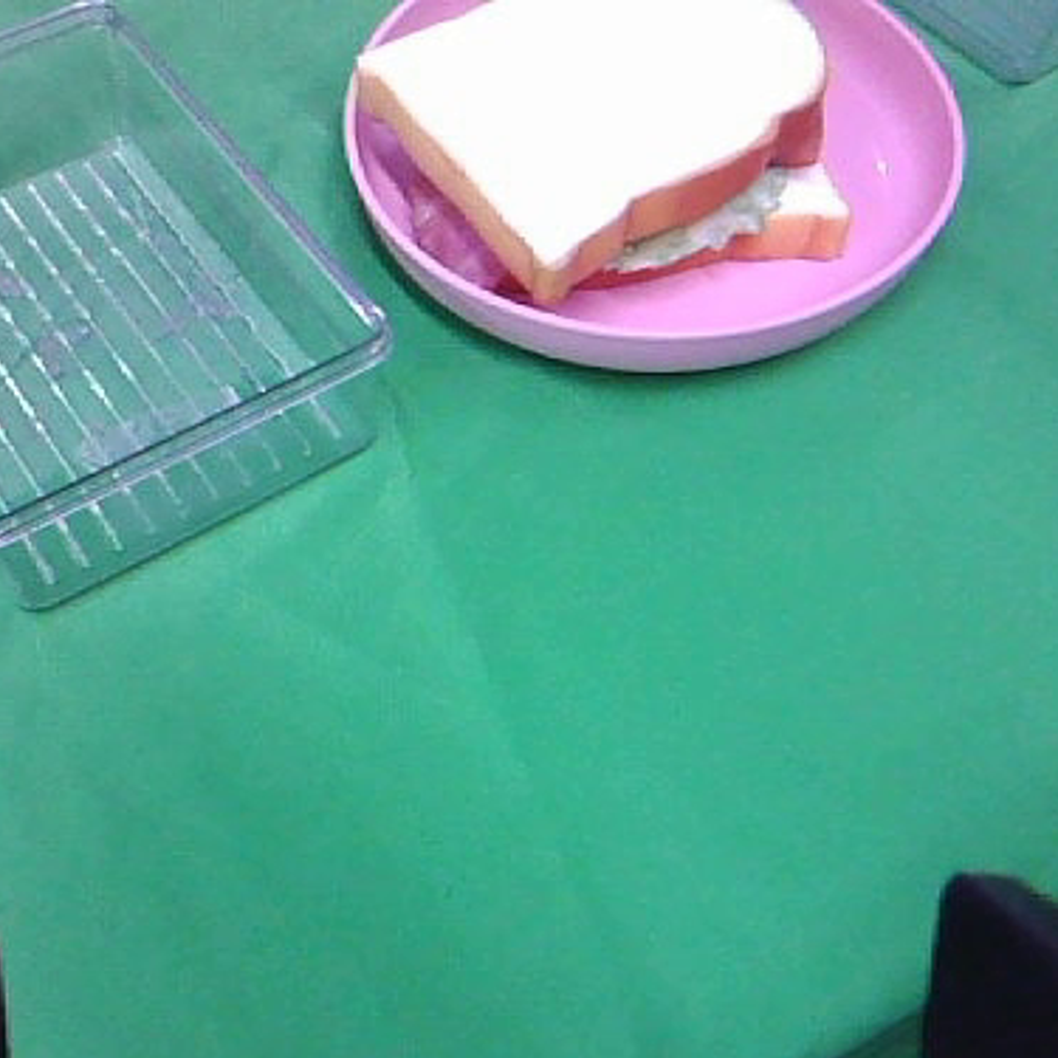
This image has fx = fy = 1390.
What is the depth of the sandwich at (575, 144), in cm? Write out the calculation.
Actual size ≈ 13.5 cm
Edges: (414, 166), (823, 112)
Apparent size = √((823 - 414)² + (166 - 112)²) = 413 px
Distance from the camera = focal length · actual size / apparent size = 1390 · 13.5 / 413 = 45.4 cm
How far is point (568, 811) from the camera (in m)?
0.377
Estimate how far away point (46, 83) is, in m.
0.489
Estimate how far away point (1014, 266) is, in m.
0.483
